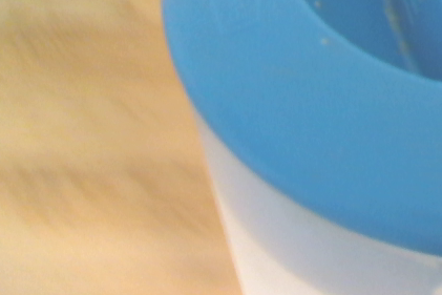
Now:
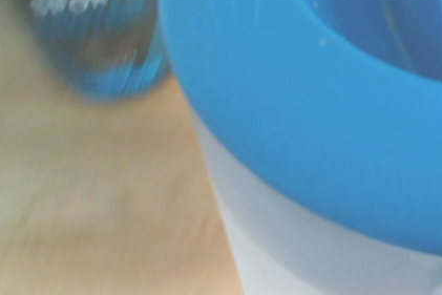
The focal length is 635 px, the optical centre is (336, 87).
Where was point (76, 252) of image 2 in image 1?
[75, 59]
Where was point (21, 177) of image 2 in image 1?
out of view
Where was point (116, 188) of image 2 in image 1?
out of view
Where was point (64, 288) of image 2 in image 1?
[61, 94]
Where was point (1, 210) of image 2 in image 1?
out of view
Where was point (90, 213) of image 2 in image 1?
[92, 20]
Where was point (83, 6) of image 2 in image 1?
out of view
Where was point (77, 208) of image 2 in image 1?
[77, 13]
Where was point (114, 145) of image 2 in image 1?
out of view
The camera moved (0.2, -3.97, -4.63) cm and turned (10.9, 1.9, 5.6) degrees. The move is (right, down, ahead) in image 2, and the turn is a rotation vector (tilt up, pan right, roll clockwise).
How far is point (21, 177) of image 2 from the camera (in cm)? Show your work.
Same point in image 1: out of view, so can't triangulate
Estimated depth: about 49.1 cm
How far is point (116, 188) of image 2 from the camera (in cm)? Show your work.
Same point in image 1: out of view, so can't triangulate
Estimated depth: about 49.0 cm
